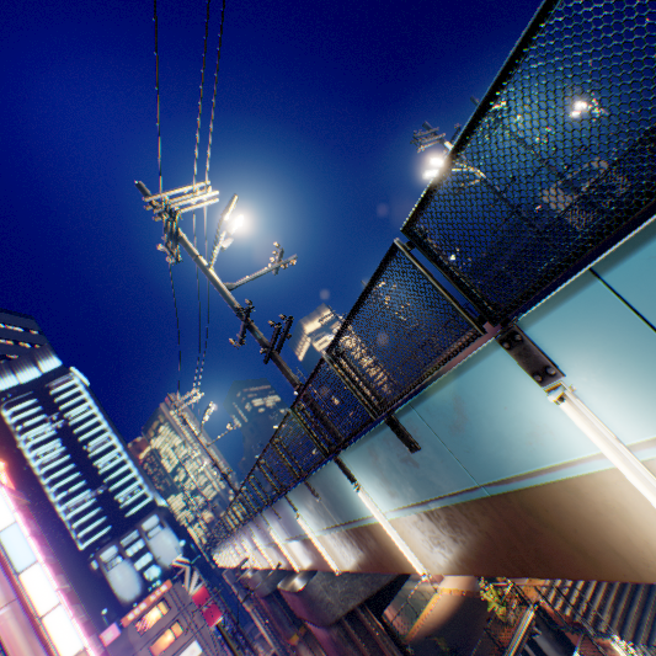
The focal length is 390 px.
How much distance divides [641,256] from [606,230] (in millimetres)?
293

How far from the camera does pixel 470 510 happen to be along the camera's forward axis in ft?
16.7

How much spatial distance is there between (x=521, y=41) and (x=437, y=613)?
1184 inches

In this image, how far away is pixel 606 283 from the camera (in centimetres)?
254

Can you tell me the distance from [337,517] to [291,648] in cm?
2158

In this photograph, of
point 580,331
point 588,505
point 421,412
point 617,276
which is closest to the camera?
point 617,276

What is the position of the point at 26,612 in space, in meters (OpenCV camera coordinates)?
(-20.42, 19.31, 28.87)

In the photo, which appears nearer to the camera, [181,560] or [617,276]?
[617,276]

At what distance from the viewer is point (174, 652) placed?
159ft

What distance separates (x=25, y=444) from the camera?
78374mm

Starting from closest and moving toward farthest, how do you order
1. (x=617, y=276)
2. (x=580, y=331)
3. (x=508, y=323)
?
(x=617, y=276) → (x=580, y=331) → (x=508, y=323)

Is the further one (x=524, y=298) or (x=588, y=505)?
(x=588, y=505)

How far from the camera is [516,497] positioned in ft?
14.1

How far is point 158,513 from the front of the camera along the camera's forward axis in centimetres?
7865

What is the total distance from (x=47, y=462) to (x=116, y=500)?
14.6 m

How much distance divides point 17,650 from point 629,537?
124 feet

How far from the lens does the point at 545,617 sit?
19144 millimetres

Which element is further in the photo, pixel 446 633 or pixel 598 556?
pixel 446 633

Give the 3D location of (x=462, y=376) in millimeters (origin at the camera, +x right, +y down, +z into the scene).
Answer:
(1388, 485, 3982)

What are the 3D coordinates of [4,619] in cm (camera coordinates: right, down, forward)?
(-2102, 1899, 2778)

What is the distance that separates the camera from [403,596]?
33652 mm

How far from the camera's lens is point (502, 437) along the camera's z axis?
3.97 m

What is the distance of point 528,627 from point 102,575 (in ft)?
254
